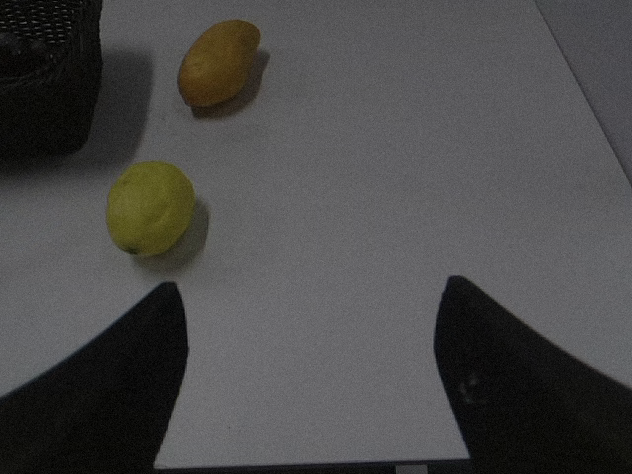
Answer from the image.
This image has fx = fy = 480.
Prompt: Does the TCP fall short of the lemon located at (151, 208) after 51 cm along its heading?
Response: Nope.

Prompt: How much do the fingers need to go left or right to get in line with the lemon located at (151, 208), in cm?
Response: 12.1 to the left

